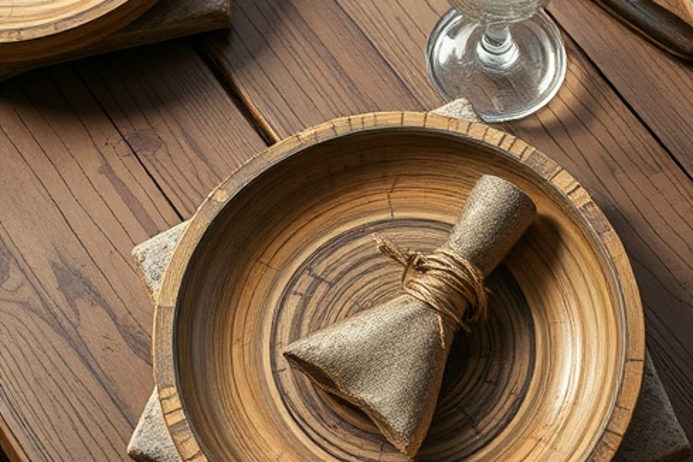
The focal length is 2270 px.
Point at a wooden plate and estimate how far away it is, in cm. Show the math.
Pixel: (493, 374)
Edge pixels: (163, 292), (629, 414)
Apparent span = √((629 - 163)² + (414 - 292)²) = 482 px
Real span ≈ 20.7 cm
Distance from the camera = focal length · real span / apparent span = 2270 · 20.7 / 482 = 97.5 cm
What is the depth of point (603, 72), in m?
1.080
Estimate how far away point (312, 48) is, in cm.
109.0
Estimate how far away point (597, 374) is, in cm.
96.0
